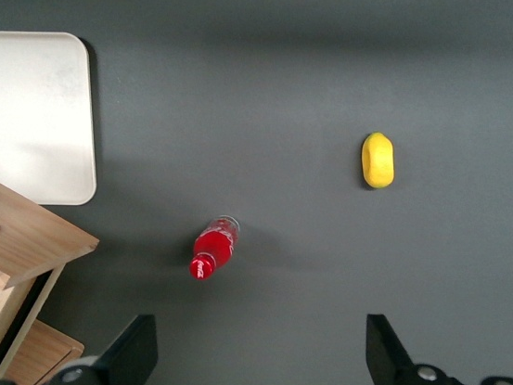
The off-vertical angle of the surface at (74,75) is 90 deg.
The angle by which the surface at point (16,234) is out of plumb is 4 deg.
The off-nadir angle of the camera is 8 deg.
